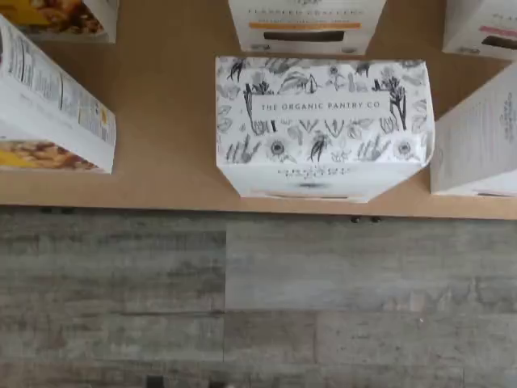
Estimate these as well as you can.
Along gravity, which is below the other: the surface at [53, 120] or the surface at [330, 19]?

the surface at [330, 19]

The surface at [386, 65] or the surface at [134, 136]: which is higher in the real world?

the surface at [386, 65]

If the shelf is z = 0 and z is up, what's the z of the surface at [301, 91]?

around 7.4 inches

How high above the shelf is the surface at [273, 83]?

around 7.4 inches

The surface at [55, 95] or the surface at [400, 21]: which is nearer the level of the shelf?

the surface at [400, 21]

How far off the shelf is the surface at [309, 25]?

around 2.5 inches

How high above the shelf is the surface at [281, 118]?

around 7.3 inches

